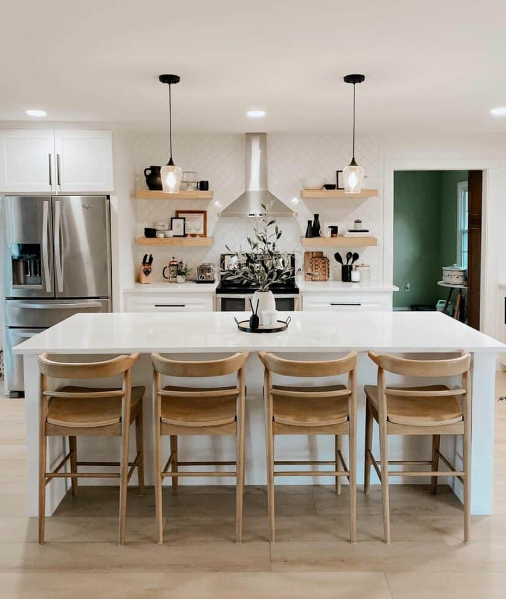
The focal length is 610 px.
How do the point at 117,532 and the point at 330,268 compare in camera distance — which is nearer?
the point at 117,532

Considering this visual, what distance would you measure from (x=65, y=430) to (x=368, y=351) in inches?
59.4

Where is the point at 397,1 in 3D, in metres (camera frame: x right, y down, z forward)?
(0.59, -1.22, 2.49)

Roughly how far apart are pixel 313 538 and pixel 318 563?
0.70 feet

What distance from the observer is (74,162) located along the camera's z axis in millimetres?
5314

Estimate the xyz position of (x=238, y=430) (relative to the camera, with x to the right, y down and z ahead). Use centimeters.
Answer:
(-7, 62, 288)

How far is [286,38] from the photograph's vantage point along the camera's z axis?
295 centimetres

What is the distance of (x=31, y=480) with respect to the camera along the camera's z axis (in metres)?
3.12

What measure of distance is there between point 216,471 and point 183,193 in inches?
120

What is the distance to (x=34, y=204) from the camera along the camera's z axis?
5.23m

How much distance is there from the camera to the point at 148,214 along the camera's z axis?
243 inches

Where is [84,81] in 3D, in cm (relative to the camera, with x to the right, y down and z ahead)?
(-106, -137, 379)

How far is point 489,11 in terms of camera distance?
261 cm

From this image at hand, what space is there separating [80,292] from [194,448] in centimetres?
239

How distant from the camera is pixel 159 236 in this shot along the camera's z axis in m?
6.00

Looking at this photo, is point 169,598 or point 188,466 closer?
point 169,598

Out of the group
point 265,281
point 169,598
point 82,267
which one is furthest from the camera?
point 82,267

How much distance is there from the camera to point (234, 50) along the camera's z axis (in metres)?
3.14

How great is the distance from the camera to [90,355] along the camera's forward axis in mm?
3372

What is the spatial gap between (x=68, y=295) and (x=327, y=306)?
233 centimetres

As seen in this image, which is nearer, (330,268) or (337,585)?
(337,585)

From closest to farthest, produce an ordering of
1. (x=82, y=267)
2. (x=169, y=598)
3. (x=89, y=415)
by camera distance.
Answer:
1. (x=169, y=598)
2. (x=89, y=415)
3. (x=82, y=267)

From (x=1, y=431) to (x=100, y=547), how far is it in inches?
78.9
